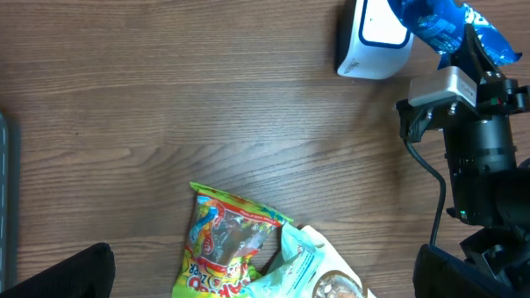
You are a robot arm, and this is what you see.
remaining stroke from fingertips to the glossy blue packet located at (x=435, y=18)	0.241 m
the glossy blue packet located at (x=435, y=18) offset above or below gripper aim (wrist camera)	0.074 m up
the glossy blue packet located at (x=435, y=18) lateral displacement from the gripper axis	0.173 m to the right
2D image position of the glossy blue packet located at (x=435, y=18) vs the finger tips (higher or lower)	higher
